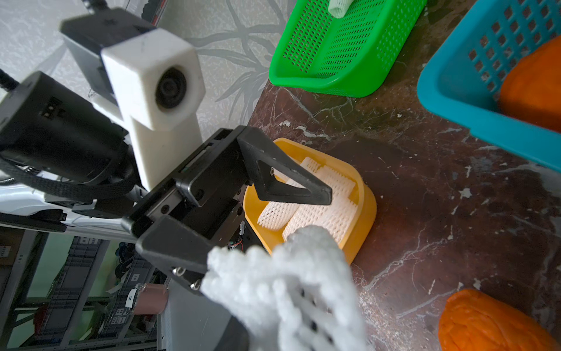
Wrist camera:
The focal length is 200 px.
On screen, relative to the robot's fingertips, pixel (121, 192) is higher.
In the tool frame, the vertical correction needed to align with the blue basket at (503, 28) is 11.6cm up.
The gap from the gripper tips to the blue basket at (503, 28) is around 24.9cm.
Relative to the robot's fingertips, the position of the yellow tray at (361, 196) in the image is higher.
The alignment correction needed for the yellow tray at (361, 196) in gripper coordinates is 9.6cm right and 3.0cm down.
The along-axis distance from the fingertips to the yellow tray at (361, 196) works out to 12.7cm.
